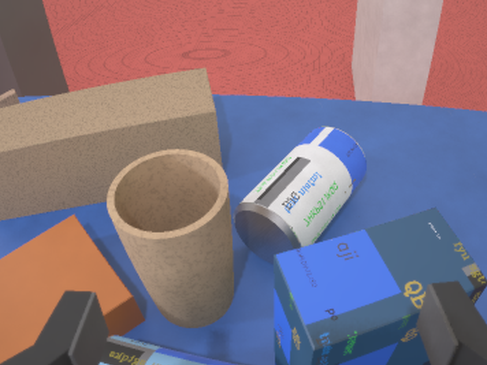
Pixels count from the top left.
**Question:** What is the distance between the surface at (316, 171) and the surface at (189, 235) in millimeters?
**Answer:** 145 millimetres.

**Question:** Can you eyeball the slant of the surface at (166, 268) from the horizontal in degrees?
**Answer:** 88°.

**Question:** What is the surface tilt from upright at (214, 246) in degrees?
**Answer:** 2°.

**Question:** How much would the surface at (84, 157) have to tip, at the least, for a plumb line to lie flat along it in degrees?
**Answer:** 0°.

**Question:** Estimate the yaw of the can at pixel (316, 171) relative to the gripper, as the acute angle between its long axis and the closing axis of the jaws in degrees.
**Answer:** 54°.

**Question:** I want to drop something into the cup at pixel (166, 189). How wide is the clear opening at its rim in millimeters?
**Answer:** 66 millimetres.

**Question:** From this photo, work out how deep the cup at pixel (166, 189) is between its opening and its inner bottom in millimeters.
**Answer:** 115 millimetres.

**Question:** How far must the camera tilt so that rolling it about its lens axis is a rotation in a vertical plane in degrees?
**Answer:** 45°.

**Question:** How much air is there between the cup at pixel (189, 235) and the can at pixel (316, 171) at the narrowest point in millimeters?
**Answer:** 22 millimetres.

